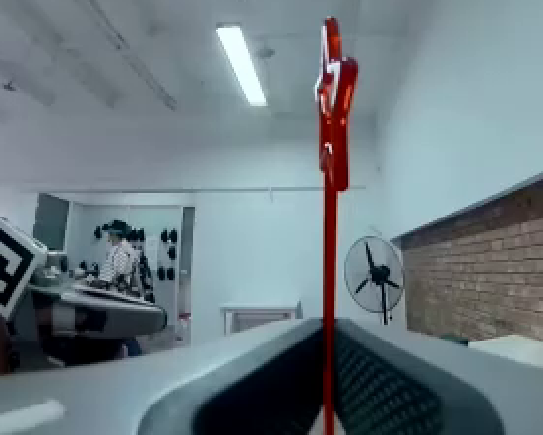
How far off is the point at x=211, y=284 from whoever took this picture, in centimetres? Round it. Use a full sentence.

Looking through the camera, the point at x=211, y=284 is about 379 cm away.

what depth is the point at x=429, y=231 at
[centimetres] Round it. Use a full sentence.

The z-distance from the camera to the point at x=429, y=231 is 232 cm.

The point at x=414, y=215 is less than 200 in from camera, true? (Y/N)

Y

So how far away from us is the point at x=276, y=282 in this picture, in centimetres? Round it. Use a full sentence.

The z-distance from the camera to the point at x=276, y=282 is 364 cm.

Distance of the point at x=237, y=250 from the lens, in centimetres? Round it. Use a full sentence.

The camera is separated from the point at x=237, y=250 by 380 cm.

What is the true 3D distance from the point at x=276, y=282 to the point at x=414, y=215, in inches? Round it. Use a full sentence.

The vector from the point at x=276, y=282 to the point at x=414, y=215 has a length of 75 in.

